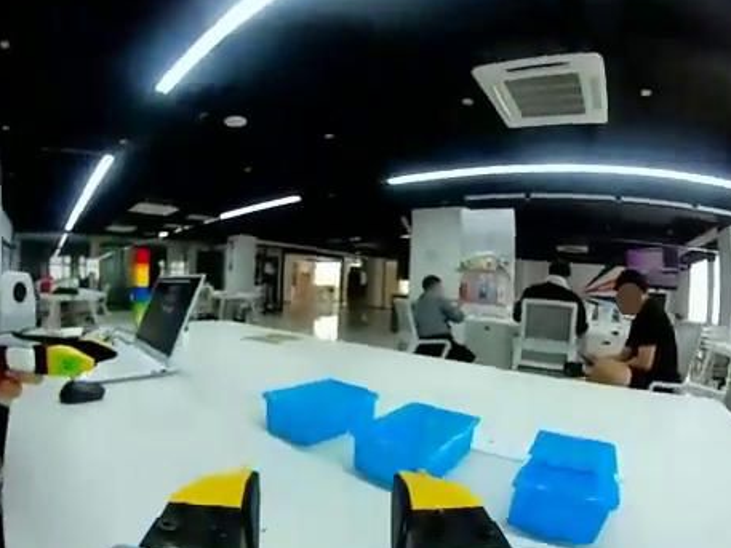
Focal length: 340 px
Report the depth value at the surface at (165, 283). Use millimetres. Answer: about 920 mm
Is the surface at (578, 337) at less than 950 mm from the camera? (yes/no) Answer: no
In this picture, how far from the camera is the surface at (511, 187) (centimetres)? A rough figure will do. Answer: about 454 cm
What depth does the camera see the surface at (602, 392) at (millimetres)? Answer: about 732 mm
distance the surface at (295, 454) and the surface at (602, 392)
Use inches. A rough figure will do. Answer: about 33 in
